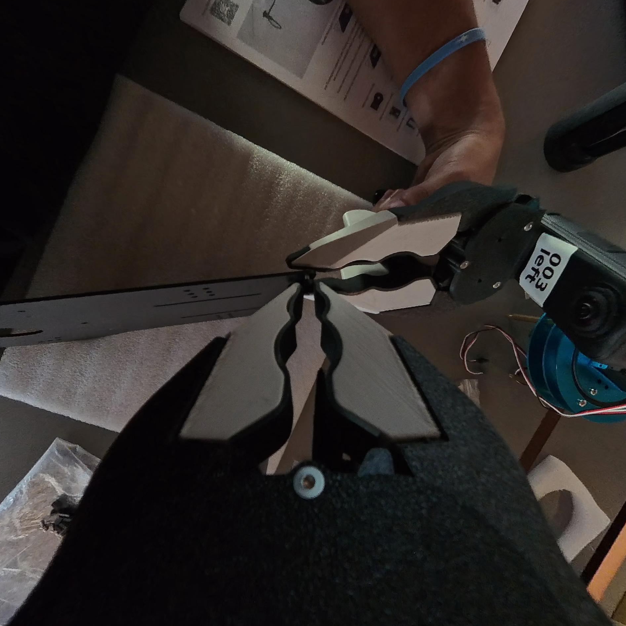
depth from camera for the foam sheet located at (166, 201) 24.9 centimetres
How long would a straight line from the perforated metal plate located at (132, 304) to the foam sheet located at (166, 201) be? 14.1 centimetres
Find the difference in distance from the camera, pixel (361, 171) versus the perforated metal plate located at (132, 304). 11.8 centimetres
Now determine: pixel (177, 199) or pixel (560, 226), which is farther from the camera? Pixel (177, 199)
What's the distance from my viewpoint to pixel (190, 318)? 22.3 centimetres
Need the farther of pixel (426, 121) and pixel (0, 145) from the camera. Pixel (426, 121)
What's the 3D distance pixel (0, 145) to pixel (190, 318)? 17.1 centimetres
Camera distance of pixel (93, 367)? 25.5 centimetres
